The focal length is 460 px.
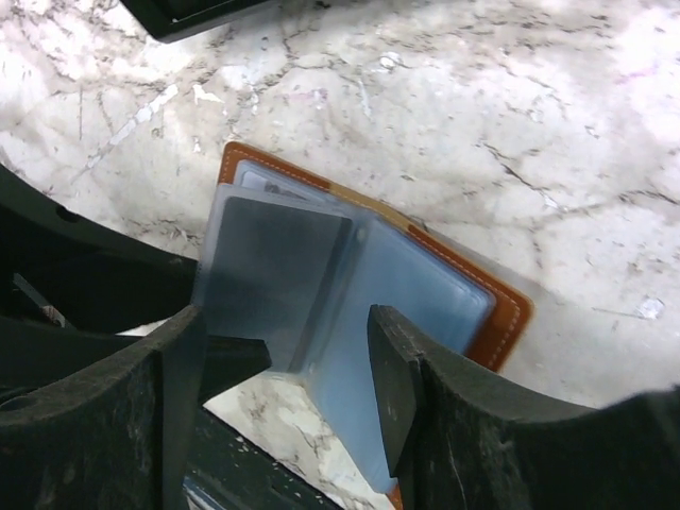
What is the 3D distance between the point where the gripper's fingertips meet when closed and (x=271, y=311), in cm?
5.3

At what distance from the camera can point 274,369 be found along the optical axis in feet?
0.703

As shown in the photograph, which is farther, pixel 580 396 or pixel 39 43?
pixel 39 43

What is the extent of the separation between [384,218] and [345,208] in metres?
0.017

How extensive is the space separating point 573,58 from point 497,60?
2.4cm

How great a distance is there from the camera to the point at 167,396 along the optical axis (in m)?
0.100

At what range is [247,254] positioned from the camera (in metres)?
0.185

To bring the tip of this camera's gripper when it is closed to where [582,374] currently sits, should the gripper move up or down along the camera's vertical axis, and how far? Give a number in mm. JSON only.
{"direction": "down", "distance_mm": 26}

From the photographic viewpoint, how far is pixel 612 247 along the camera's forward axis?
0.540ft

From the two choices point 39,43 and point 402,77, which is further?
point 39,43

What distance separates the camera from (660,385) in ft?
0.548

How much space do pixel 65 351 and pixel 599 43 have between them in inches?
7.56

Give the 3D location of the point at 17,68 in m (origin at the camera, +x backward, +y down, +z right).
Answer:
(-0.289, -0.123, -0.213)

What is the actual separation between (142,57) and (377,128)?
0.140 m

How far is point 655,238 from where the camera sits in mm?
159

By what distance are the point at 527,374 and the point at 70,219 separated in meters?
0.186

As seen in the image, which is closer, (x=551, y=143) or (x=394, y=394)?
(x=394, y=394)

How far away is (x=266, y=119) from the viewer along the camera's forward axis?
0.702ft

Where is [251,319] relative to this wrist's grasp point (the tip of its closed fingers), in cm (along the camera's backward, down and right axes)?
(-5.0, 0.9, -2.2)

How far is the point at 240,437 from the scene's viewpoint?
0.883 feet

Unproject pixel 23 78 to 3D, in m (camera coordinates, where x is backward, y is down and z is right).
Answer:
(-0.288, -0.117, -0.208)

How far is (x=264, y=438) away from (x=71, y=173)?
206mm

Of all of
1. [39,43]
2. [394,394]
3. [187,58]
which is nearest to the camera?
[394,394]

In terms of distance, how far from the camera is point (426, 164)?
0.186 m

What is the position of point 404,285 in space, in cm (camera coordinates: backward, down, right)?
(-17.5, 1.1, 2.4)

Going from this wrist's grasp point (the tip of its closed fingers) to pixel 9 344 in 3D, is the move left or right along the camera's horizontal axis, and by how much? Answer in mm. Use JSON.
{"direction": "left", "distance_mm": 71}

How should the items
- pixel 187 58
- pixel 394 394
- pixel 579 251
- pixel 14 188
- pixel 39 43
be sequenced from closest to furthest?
pixel 394 394 → pixel 14 188 → pixel 579 251 → pixel 187 58 → pixel 39 43
